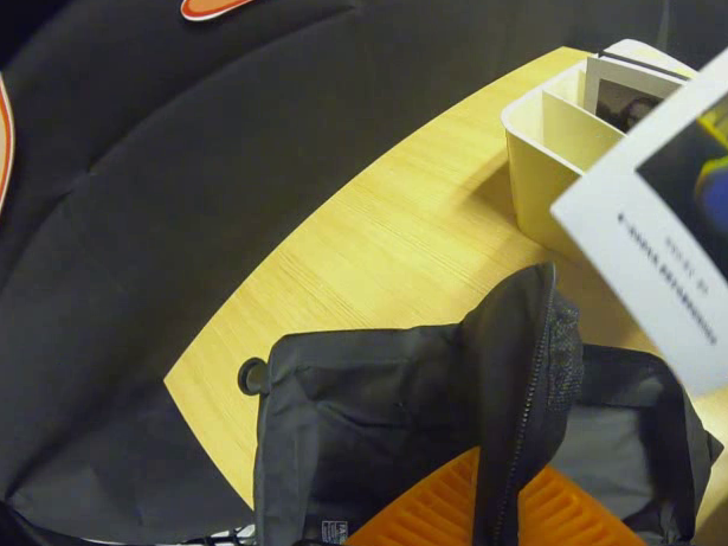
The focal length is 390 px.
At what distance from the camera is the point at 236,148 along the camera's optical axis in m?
0.438

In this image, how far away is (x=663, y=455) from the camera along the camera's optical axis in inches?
8.60

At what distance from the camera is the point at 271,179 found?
1.689ft

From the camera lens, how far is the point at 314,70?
420 millimetres

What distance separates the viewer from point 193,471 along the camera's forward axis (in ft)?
2.012

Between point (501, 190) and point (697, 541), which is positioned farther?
point (501, 190)

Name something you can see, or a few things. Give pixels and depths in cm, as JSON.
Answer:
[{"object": "black schoolbag", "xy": [393, 429], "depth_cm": 32.4}, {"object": "wooden table", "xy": [393, 239], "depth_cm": 54.2}]

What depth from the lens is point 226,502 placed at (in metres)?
0.668

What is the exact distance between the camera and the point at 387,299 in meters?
0.495

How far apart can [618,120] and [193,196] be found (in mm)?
525

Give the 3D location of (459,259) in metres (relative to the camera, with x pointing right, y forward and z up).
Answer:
(0.124, 0.484, 0.020)

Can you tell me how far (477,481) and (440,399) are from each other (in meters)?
0.220

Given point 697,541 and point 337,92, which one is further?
point 337,92

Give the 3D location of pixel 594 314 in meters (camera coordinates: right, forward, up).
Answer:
(0.264, 0.376, -0.052)

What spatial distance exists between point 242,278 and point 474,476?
1.821 ft

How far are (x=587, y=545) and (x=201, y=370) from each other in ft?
1.986

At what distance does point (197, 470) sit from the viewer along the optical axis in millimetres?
615
